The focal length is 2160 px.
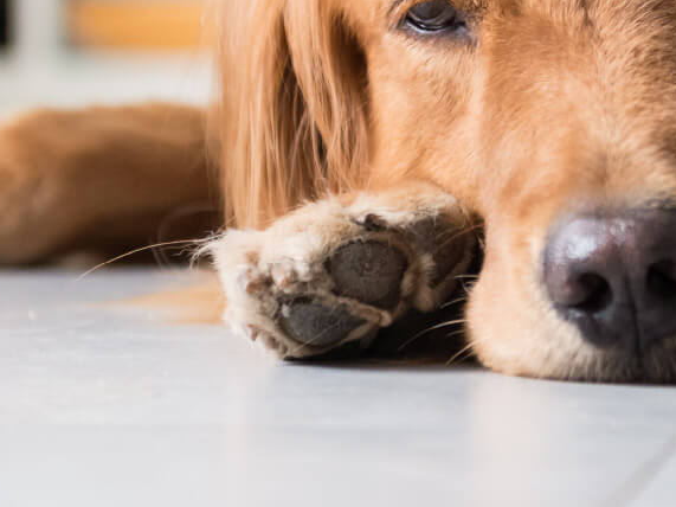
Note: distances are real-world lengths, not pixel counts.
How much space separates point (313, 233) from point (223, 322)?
325 mm

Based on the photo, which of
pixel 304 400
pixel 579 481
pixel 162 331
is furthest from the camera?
pixel 162 331

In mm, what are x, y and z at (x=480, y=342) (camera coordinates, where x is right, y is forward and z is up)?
(98, 1497, -62)

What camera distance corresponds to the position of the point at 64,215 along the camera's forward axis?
2.15m

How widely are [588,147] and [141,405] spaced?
13.4 inches

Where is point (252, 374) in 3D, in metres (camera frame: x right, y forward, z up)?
(-0.06, 1.51, -0.08)

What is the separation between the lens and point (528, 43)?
158cm

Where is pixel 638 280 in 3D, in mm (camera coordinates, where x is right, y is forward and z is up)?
(196, 1408, -18)

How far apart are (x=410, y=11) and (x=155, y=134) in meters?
0.51

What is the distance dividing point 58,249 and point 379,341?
0.69m

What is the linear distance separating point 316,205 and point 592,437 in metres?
0.36

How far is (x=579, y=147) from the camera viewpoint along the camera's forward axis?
146 cm

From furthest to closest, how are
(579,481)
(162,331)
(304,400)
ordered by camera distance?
(162,331), (304,400), (579,481)

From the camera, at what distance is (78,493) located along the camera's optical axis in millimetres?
1141

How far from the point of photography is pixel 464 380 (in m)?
1.45

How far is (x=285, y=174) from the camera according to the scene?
6.41 ft

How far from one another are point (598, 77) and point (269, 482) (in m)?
0.49

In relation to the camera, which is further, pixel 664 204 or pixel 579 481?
pixel 664 204

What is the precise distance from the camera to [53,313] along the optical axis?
187cm

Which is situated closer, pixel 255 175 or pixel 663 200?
pixel 663 200

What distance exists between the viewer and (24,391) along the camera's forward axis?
1.46 m

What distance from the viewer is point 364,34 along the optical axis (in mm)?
1785

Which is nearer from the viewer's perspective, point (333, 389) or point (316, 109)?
point (333, 389)
